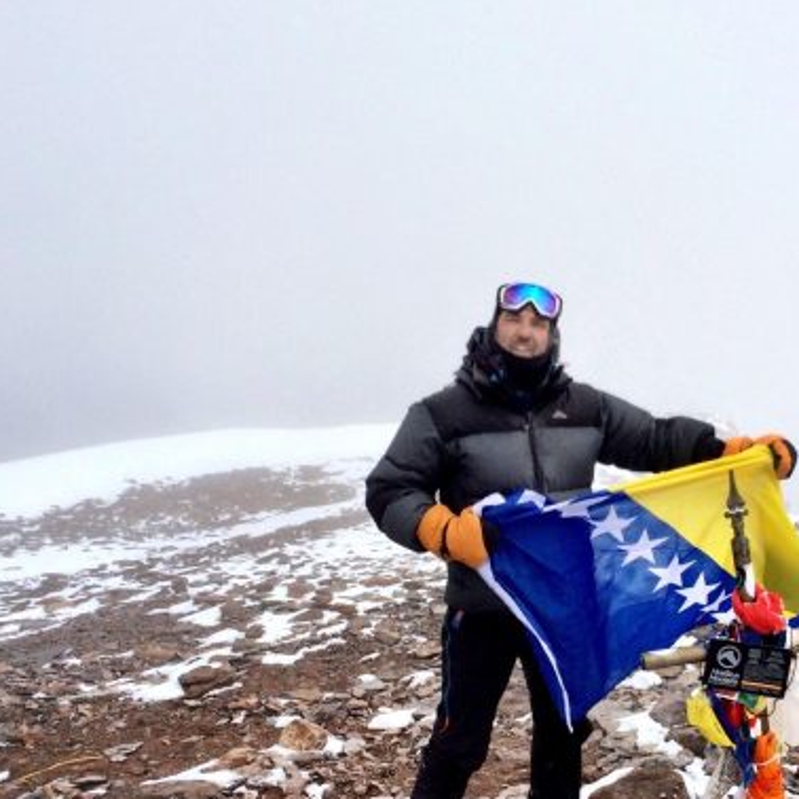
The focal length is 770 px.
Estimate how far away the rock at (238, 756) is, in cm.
688.3
